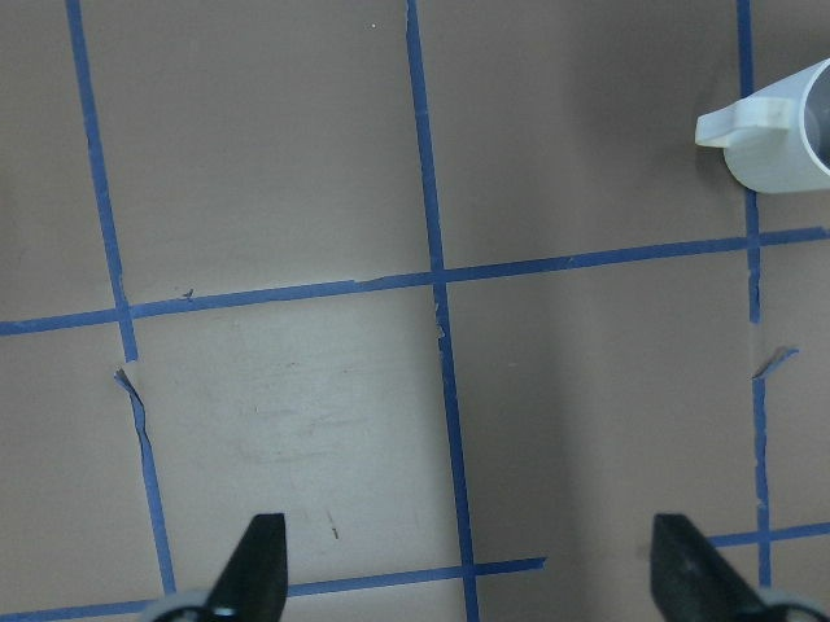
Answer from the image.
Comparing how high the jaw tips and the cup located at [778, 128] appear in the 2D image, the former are lower.
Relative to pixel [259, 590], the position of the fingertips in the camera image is higher.
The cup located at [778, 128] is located 33.1 centimeters from the end effector's fingertips.
